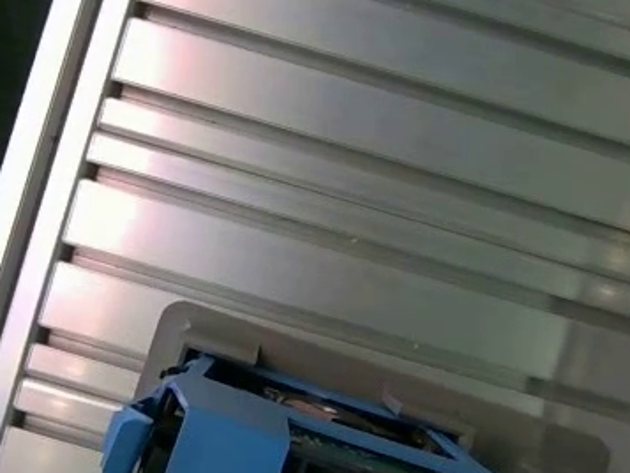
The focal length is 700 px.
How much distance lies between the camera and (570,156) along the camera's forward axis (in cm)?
33.7

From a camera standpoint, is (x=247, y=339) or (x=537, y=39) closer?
(x=247, y=339)

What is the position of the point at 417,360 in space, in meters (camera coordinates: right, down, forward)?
(0.048, 0.058, 0.327)

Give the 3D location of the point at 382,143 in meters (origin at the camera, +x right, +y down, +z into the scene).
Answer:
(0.031, -0.043, 0.332)

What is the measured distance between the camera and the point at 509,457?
31.9 centimetres

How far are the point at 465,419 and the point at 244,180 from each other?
0.150 m

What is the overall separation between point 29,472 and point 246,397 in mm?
166

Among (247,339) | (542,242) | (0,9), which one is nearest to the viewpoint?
(247,339)

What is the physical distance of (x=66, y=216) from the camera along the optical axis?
1.057 ft

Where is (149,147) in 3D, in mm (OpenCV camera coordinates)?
(-78, -42, 326)

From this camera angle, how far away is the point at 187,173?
32.6cm

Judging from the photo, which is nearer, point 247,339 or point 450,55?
point 247,339

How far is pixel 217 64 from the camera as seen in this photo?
0.330 m

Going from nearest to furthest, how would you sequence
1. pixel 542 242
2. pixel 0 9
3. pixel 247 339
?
1. pixel 247 339
2. pixel 542 242
3. pixel 0 9

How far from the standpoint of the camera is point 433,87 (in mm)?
335

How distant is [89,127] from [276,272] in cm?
11.0

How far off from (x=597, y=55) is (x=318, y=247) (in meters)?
0.163

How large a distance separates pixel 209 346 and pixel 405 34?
0.173m

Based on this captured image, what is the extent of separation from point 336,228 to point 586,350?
0.432 feet

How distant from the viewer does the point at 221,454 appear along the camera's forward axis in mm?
163

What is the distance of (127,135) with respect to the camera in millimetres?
326

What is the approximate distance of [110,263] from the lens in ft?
1.057
